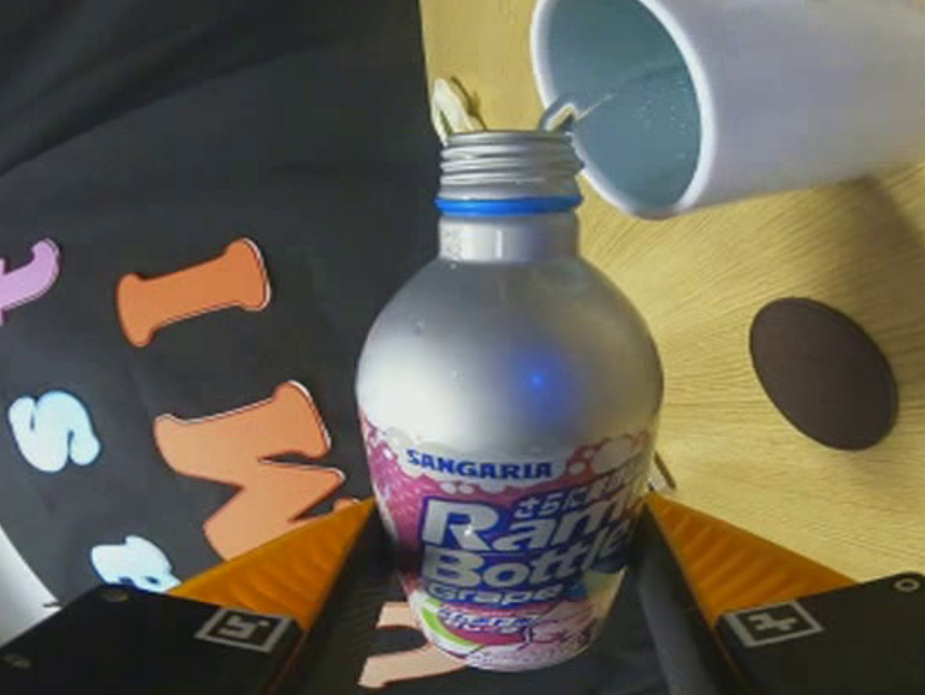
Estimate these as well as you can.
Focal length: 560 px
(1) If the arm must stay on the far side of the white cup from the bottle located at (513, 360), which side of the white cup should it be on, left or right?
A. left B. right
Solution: B
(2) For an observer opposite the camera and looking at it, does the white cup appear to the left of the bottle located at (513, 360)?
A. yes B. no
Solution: A
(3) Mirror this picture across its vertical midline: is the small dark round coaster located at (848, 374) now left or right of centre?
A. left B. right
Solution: A
